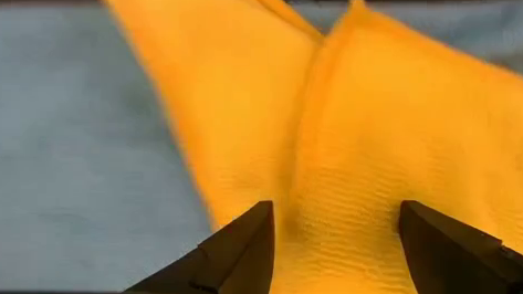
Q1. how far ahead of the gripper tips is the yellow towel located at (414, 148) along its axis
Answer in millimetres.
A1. approx. 10mm

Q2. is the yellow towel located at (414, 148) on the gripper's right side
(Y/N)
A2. Y

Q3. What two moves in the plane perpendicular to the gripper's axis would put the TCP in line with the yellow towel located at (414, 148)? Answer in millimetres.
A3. right by 24mm, then up by 21mm

